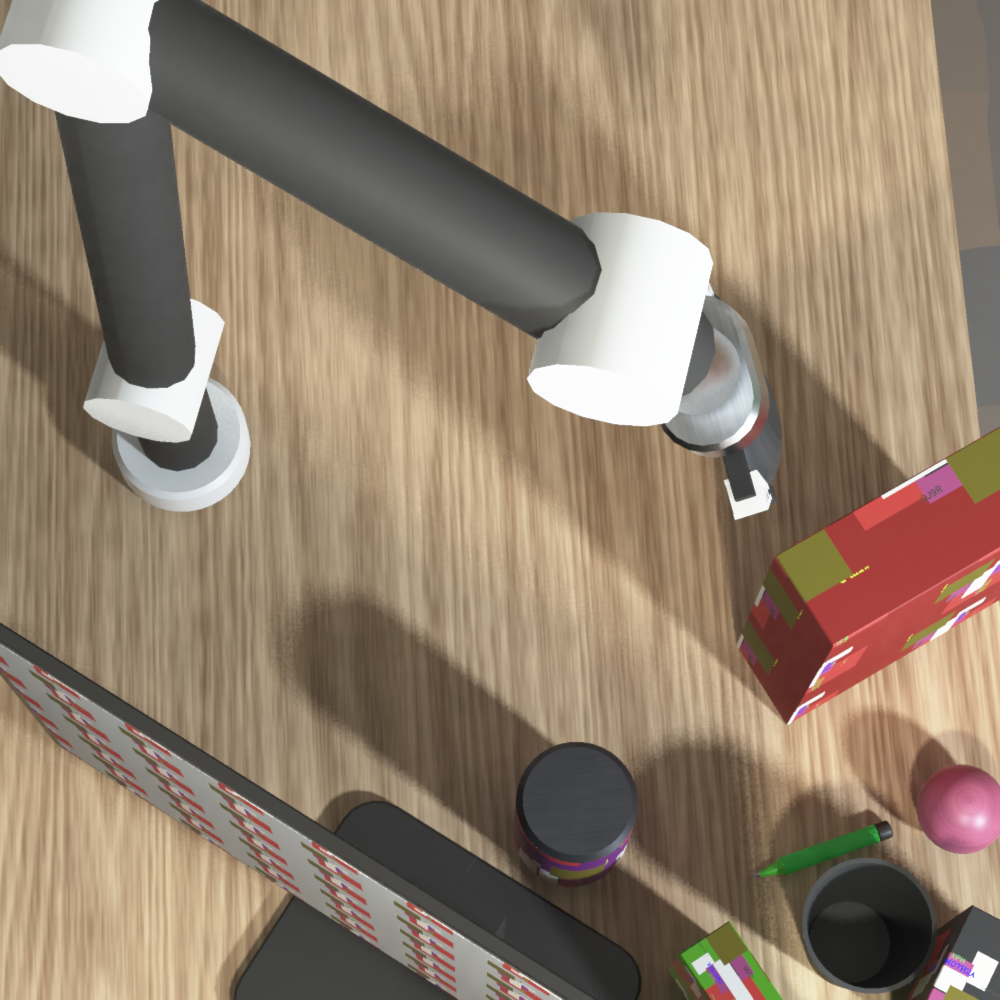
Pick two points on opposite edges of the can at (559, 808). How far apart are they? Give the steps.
Real span ≈ 7.2 cm
Edge pixels: (516, 794), (630, 832)
Span in the image = √((630 − 516)² + (832 − 794)²) = 120 px
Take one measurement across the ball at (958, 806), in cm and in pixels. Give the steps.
Real span ≈ 5.6 cm
Edge pixels: (958, 764), (958, 853)
Span in the image = 853 − 764 = 89 px
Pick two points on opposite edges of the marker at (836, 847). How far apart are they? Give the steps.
Real span ≈ 9.5 cm
Edge pixels: (752, 877), (890, 828)
Span in the image = √((890 − 752)² + (877 − 828)²) = 146 px
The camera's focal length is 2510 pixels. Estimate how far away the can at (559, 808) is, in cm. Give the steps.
Depth = focal length × real span ÷ span in the image = 2510 × 7.2 ÷ 120 = 150.6 cm
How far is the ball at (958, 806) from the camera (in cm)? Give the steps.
Depth = focal length × real span ÷ span in the image = 2510 × 5.6 ÷ 89 = 157.9 cm
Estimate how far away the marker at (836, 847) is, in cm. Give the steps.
Depth = focal length × real span ÷ span in the image = 2510 × 9.5 ÷ 146 = 163.3 cm
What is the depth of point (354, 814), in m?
1.61
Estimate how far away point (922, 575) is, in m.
1.44
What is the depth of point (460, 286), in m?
1.10
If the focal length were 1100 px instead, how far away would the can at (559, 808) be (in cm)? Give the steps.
Depth = focal length × real span ÷ span in the image = 1100 × 7.2 ÷ 120 = 66.0 cm
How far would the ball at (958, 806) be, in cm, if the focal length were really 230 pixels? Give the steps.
Depth = focal length × real span ÷ span in the image = 230 × 5.6 ÷ 89 = 14.5 cm
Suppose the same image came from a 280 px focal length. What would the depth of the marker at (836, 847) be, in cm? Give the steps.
Depth = focal length × real span ÷ span in the image = 280 × 9.5 ÷ 146 = 18.2 cm
